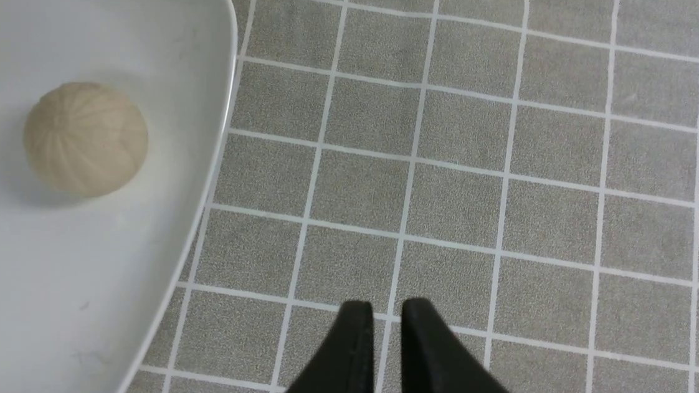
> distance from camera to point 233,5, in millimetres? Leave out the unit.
311
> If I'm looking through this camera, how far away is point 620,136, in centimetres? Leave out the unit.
29.3
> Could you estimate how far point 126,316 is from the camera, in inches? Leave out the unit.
10.4
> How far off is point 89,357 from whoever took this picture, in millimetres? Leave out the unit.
261
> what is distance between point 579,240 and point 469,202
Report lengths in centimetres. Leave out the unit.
5.8
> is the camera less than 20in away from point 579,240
yes
